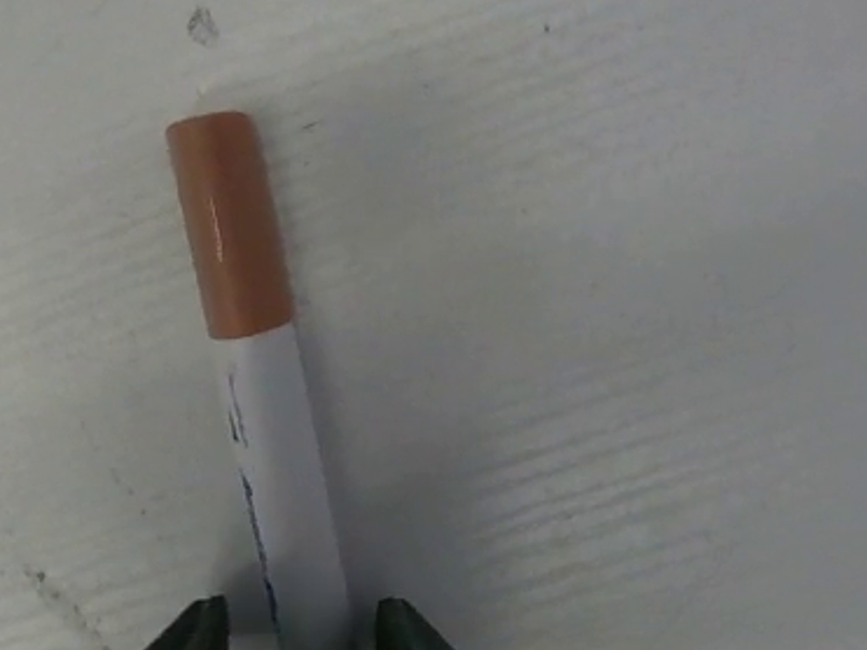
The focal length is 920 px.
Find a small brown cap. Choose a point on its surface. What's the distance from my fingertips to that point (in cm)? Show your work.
Where the fingertips would meet: pixel (299, 574), depth ≈ 14.9 cm
Small brown cap: pixel (213, 146), depth ≈ 12.6 cm
Forward = object depth − fingertip depth = 12.6 − 14.9 = -2.3 cm
Right of the fingertips ≈ -1.2 cm
Down from the fingertips ≈ -6.2 cm
Straight-line distance = √(forward² + right² + down²) = √((-2.3)² + (-1.2)² + (-6.2)²) = 6.7 cm
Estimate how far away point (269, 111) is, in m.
0.13
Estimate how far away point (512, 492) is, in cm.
14.4
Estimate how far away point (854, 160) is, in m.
0.13
